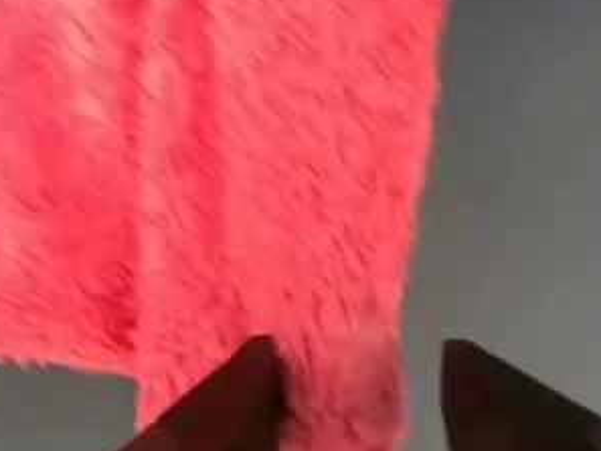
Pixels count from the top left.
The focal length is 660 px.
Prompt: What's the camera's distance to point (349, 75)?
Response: 10.2 cm.

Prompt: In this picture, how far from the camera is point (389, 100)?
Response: 10.2 cm.

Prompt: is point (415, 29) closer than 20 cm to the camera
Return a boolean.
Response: True

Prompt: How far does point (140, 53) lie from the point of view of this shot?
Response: 11.2 cm.

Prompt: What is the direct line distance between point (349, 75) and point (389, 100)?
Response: 0.7 cm.

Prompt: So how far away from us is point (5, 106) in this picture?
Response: 11.3 cm.

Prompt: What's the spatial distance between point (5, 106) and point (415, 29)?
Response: 7.0 cm.

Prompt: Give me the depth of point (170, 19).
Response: 11.0 cm.

